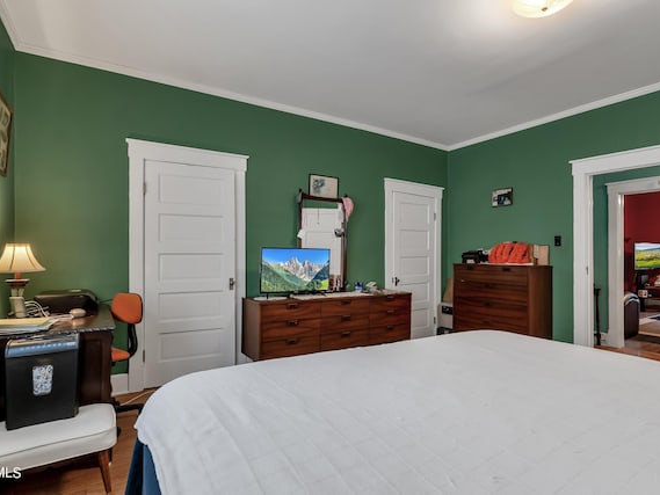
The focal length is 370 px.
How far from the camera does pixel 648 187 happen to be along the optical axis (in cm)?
464

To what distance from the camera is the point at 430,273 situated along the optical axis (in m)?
5.17

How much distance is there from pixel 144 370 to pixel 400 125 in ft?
12.4

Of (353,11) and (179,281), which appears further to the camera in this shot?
(179,281)

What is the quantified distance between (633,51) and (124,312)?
14.4 ft

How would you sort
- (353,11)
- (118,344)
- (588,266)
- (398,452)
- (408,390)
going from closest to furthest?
(398,452)
(408,390)
(353,11)
(118,344)
(588,266)

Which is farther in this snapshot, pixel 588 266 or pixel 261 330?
pixel 588 266

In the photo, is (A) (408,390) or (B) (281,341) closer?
(A) (408,390)

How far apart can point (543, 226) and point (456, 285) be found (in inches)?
47.0

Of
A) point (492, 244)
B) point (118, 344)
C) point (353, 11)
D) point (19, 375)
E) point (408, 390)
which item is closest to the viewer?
point (408, 390)

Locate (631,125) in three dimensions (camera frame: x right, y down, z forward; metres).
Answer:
(2.93, -1.18, 3.60)

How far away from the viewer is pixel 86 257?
3040mm

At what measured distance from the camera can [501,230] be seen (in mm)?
4731

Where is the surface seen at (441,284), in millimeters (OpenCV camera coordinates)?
(1580, 526, 5277)

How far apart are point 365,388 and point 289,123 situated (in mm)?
3296

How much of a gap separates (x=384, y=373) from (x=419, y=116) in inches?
136

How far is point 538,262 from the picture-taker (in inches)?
170

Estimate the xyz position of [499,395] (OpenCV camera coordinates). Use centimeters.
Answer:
(60, 53, 132)

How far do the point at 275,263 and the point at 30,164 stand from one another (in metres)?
2.07

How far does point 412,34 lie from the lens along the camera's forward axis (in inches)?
103

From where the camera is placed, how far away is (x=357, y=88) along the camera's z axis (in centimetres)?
352

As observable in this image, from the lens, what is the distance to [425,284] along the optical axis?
5.09 meters

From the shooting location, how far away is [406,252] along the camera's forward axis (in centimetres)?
490
